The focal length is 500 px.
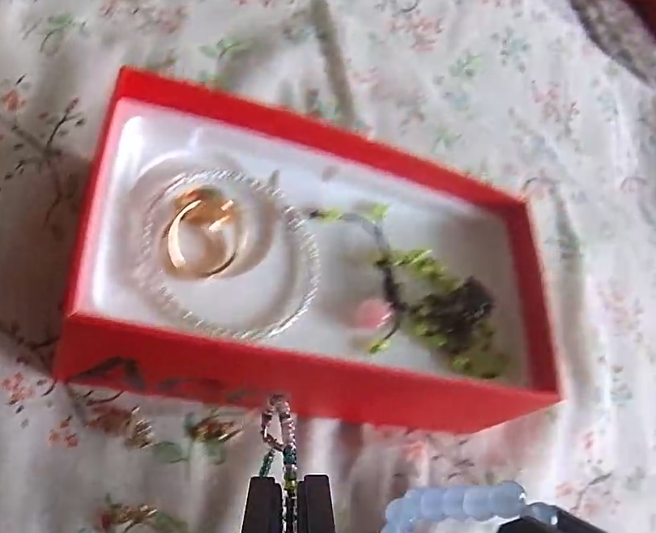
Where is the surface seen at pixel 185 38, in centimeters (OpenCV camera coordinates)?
(-7.1, -11.9, 28.6)

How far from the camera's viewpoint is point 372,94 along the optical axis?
33.2 cm

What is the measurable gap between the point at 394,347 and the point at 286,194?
0.224 ft

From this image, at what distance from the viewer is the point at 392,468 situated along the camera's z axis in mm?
229

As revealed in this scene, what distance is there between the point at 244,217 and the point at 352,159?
5.2 cm

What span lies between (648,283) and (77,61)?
1.343 ft

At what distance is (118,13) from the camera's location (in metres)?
0.28

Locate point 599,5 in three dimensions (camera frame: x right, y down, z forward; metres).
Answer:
(0.366, -0.360, 0.693)

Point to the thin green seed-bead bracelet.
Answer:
[279,434]

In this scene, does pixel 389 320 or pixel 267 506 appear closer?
pixel 267 506

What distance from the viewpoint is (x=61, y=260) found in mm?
199

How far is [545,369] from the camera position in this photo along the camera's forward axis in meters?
0.22

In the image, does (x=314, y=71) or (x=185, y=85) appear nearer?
(x=185, y=85)

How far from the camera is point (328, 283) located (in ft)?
0.69

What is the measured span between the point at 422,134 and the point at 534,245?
114 mm

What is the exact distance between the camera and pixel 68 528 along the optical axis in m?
0.16

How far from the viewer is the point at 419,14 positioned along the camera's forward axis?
0.42 meters

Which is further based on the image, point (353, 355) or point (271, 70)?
point (271, 70)
